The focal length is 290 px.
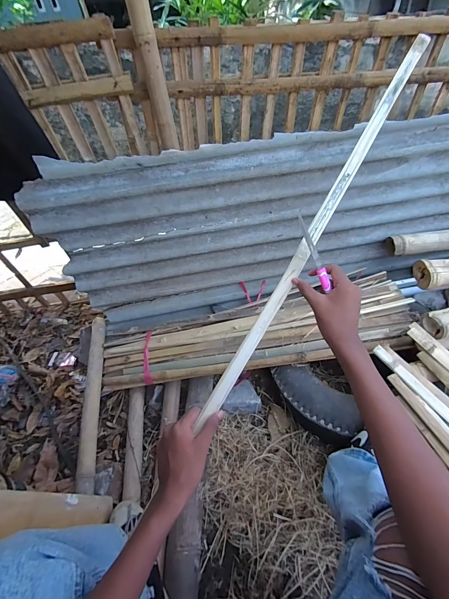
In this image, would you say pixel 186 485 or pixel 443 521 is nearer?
pixel 443 521

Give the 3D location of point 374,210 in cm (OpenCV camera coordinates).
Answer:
(49.9, -29.8, 94.6)

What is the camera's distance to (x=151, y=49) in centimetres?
71.6

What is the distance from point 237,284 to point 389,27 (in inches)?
33.86

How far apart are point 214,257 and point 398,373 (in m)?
0.628

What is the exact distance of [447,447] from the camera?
593mm

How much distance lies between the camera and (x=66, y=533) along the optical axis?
505mm

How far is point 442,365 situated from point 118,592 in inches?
28.99

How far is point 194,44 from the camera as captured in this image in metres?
0.755

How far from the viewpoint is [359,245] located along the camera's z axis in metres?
1.021

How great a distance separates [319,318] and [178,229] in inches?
23.95

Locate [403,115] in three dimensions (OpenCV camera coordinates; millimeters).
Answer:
(603, -621, 936)

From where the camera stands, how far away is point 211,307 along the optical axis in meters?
1.111

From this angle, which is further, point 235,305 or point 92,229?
point 235,305

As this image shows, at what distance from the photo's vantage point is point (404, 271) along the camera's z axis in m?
1.057

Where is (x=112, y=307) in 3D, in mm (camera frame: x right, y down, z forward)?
(-402, 24, 1074)

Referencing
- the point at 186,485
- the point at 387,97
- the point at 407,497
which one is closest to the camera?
the point at 407,497

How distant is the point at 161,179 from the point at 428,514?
0.846 metres

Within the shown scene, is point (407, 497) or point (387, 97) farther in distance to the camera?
point (387, 97)

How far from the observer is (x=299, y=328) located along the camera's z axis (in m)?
0.885

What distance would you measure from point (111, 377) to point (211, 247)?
53.9cm

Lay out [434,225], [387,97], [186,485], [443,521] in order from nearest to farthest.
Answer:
[443,521]
[186,485]
[387,97]
[434,225]

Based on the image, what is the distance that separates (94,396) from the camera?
906 millimetres
